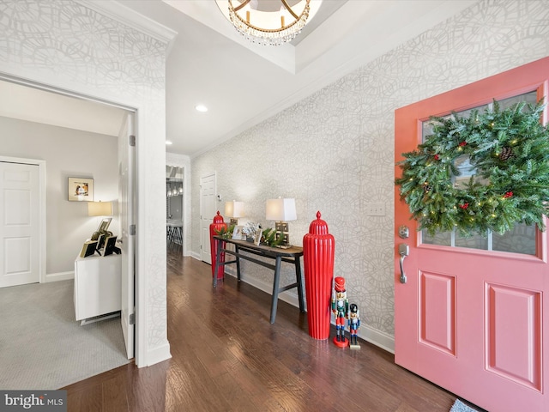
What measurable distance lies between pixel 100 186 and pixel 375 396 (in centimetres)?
505

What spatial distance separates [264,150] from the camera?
10.9 feet

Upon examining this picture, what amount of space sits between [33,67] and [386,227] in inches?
106

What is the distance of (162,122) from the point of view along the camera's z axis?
177 centimetres

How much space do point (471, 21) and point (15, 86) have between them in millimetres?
4613

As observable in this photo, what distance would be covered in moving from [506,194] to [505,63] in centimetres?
87

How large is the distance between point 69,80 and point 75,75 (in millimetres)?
53

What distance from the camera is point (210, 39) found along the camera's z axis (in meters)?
1.83

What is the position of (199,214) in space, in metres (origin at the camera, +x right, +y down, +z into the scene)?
(-1.84, 0.20, 5.32)

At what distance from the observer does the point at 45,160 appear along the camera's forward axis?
3.64 meters

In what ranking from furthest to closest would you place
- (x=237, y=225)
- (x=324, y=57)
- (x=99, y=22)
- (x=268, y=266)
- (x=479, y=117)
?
(x=237, y=225), (x=268, y=266), (x=324, y=57), (x=99, y=22), (x=479, y=117)

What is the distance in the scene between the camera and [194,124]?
12.1 ft

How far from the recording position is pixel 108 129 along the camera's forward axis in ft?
13.0

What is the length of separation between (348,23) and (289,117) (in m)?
1.20

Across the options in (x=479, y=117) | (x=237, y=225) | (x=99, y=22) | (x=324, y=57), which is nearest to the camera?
(x=479, y=117)

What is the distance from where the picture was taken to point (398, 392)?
4.69ft

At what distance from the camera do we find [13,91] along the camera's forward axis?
8.82 feet

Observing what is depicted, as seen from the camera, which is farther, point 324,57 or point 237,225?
point 237,225

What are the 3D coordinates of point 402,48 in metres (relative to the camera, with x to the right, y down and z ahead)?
(1.06, -1.31, 1.80)

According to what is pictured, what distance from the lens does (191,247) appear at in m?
5.64

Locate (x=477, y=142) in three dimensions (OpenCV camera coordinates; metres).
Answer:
(1.16, -0.36, 1.24)

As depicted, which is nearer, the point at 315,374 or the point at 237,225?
the point at 315,374

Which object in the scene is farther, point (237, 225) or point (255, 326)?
point (237, 225)
